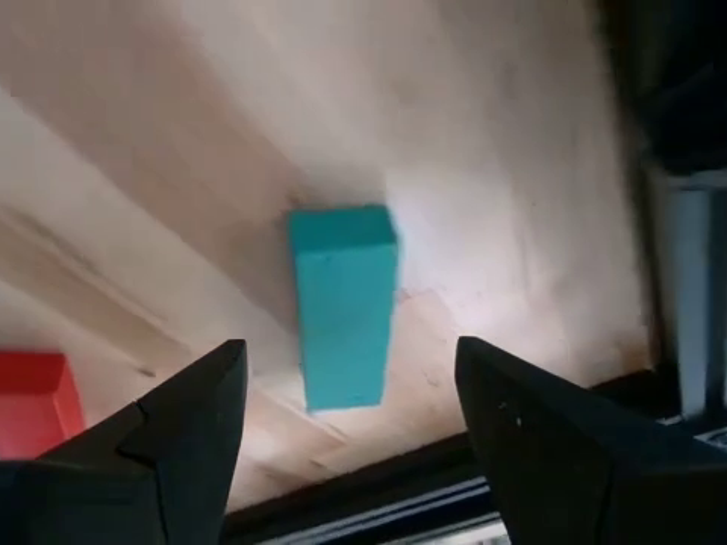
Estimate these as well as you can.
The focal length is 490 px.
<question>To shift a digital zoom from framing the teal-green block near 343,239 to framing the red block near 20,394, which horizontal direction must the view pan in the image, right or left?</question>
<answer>Left.</answer>
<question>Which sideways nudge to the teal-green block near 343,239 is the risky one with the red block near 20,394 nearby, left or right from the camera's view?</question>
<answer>Left.</answer>
